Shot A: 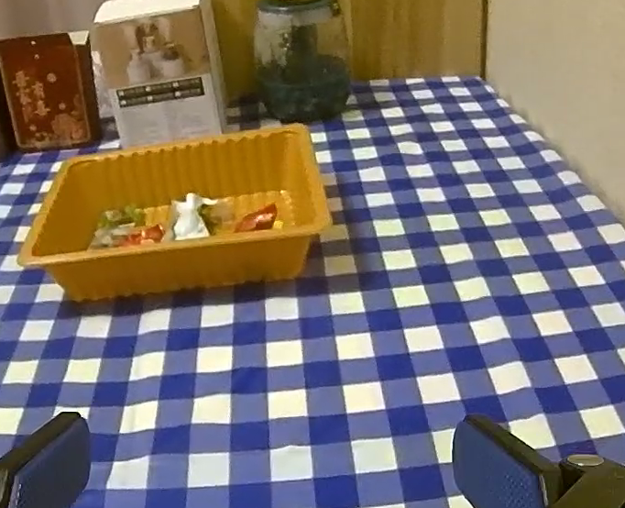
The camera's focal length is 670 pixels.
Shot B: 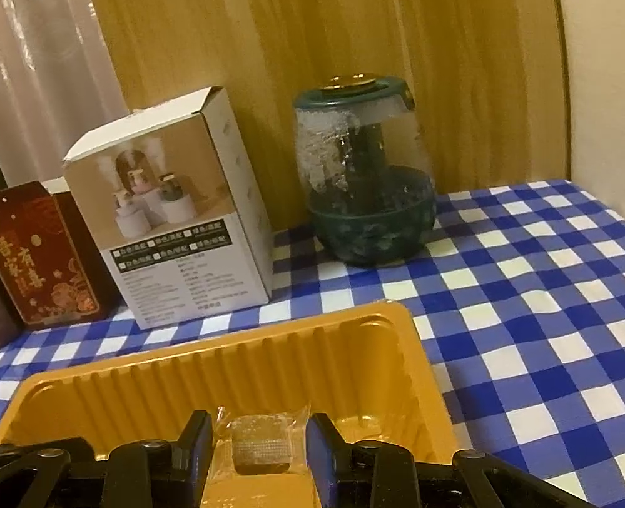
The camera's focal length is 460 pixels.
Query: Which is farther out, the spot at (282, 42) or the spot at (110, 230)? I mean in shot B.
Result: The spot at (282, 42).
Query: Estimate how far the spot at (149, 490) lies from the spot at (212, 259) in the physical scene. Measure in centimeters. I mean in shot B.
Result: About 33.8 cm.
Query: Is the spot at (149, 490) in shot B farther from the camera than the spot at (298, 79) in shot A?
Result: No.
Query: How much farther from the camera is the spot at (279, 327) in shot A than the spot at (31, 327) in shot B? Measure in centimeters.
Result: 10.6 cm.
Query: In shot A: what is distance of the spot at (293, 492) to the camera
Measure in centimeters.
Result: About 42.1 cm.
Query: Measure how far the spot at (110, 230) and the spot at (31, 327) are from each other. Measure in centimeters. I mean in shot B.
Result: About 19.2 cm.
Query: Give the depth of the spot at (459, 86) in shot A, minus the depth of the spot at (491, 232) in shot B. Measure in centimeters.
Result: 52.5 cm.
